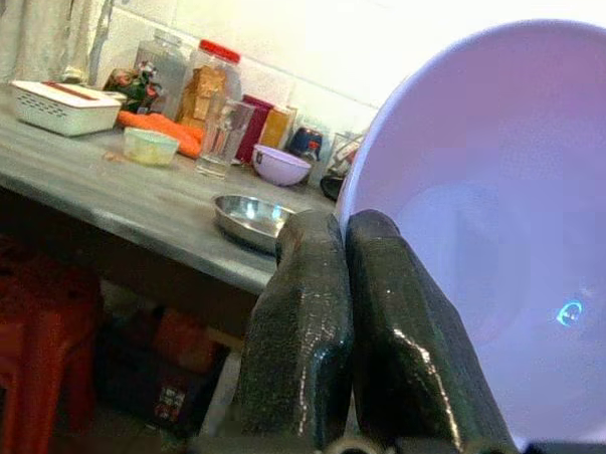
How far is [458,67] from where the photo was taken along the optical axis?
9.7 cm

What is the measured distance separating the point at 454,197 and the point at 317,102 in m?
0.96

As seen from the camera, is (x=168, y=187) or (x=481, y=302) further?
(x=168, y=187)

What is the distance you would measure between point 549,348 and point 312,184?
2.973ft

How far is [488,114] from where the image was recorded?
12.2 cm

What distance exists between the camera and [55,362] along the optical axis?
2.158 feet

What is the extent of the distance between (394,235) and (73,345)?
2.503ft

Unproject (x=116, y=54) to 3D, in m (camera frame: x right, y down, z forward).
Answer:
(-0.508, -0.469, 1.101)

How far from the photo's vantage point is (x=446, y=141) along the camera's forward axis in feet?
0.41

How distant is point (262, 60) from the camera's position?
1.05m

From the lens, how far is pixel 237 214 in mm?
558

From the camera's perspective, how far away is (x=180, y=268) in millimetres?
427

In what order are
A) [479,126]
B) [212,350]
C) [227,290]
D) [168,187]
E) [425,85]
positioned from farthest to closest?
1. [212,350]
2. [168,187]
3. [227,290]
4. [479,126]
5. [425,85]

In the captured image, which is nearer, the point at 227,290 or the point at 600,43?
the point at 600,43

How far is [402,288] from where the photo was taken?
65mm

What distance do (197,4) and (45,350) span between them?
87.6 centimetres

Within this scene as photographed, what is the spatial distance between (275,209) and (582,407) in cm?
47.8

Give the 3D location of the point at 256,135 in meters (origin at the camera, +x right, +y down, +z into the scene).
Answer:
(-0.112, -0.224, 0.986)

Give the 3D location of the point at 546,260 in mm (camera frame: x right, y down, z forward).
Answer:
(87, 12, 144)

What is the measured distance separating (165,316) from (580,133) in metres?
1.00

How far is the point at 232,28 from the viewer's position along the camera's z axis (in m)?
1.04

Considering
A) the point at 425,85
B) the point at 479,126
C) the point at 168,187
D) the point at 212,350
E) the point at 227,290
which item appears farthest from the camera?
the point at 212,350

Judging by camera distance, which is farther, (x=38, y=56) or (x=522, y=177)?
(x=38, y=56)
